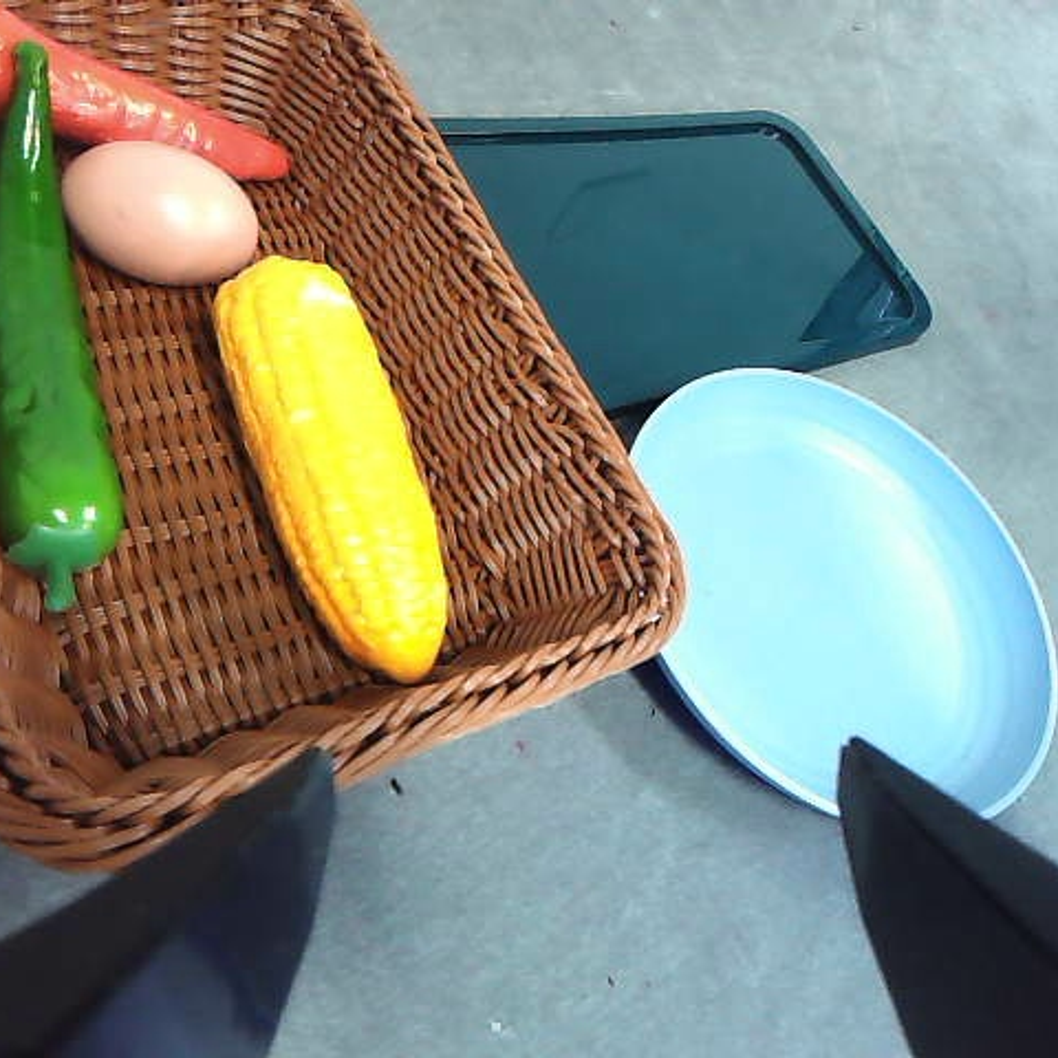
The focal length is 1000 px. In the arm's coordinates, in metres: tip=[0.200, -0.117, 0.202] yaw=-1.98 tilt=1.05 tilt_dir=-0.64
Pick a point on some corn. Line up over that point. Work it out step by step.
Corn: at (331, 463)
Where the gripper would land: (338, 1052)
Error right in the picture ≈ -0.033 m
Error up in the picture ≈ 0.137 m
Picture right, in the arm's axes = (cos(yaw), sin(yaw)) = (cos(-1.98), sin(-1.98)) = (-0.398, -0.917)
Picture up, in the arm's axes = (-sin(yaw), cos(yaw)) = (0.917, -0.398)
Move = error right × picture right + error up × picture up = -0.033 × (-0.398, -0.917) + 0.137 × (0.917, -0.398) = (0.139, -0.024) m
Target = tip + move = (0.200, -0.117) + (0.139, -0.024) = (0.339, -0.141) m
Length of the move = √(0.139² + (-0.024)²) = 0.141 m
Lined up before the move (within 0.02 m)? 0.141 ≥ 0.02, so no
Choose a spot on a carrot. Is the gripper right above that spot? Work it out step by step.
Carrot: at (89, 89)
Where the gripper would land: (338, 1052)
Error right in the picture ≈ -0.130 m
Error up in the picture ≈ 0.257 m
Picture right, in the arm's axes = (cos(yaw), sin(yaw)) = (cos(-1.98), sin(-1.98)) = (-0.398, -0.917)
Picture up, in the arm's axes = (-sin(yaw), cos(yaw)) = (0.917, -0.398)
Move = error right × picture right + error up × picture up = -0.130 × (-0.398, -0.917) + 0.257 × (0.917, -0.398) = (0.287, 0.017) m
Target = tip + move = (0.200, -0.117) + (0.287, 0.017) = (0.487, -0.100) m
Length of the move = √(0.287² + 0.017²) = 0.288 m
Lined up (within 0.02 m)? 0.288 ≥ 0.02, so no
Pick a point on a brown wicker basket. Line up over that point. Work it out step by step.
Brown wicker basket: at (530, 378)
Where the gripper would land: (338, 1052)
Error right in the picture ≈ 0.024 m
Error up in the picture ≈ 0.194 m
Picture right, in the arm's axes = (cos(yaw), sin(yaw)) = (cos(-1.98), sin(-1.98)) = (-0.398, -0.917)
Picture up, in the arm's axes = (-sin(yaw), cos(yaw)) = (0.917, -0.398)
Move = error right × picture right + error up × picture up = 0.024 × (-0.398, -0.917) + 0.194 × (0.917, -0.398) = (0.168, -0.099) m
Target = tip + move = (0.200, -0.117) + (0.168, -0.099) = (0.368, -0.216) m
Length of the move = √(0.168² + (-0.099)²) = 0.195 m
Lined up before the move (within 0.02 m)? 0.195 ≥ 0.02, so no
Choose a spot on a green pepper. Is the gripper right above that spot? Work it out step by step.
Green pepper: at (38, 378)
Where the gripper would land: (338, 1052)
Error right in the picture ≈ -0.114 m
Error up in the picture ≈ 0.152 m
Picture right, in the arm's axes = (cos(yaw), sin(yaw)) = (cos(-1.98), sin(-1.98)) = (-0.398, -0.917)
Picture up, in the arm's axes = (-sin(yaw), cos(yaw)) = (0.917, -0.398)
Move = error right × picture right + error up × picture up = -0.114 × (-0.398, -0.917) + 0.152 × (0.917, -0.398) = (0.185, 0.044) m
Target = tip + move = (0.200, -0.117) + (0.185, 0.044) = (0.385, -0.073) m
Length of the move = √(0.185² + 0.044²) = 0.190 m
Lined up (within 0.02 m)? 0.190 ≥ 0.02, so no
